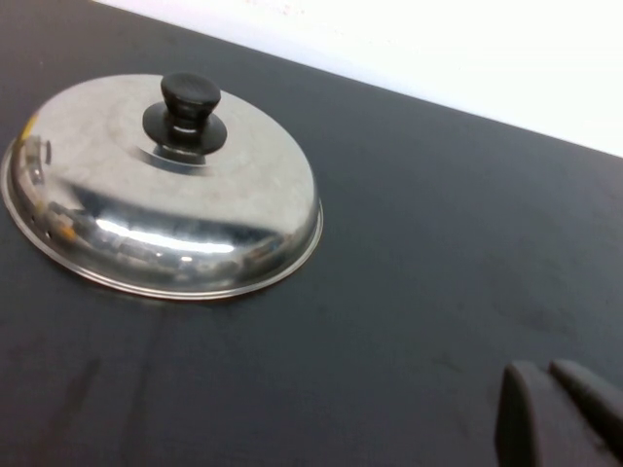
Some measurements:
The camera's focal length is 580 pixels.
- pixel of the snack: not in frame
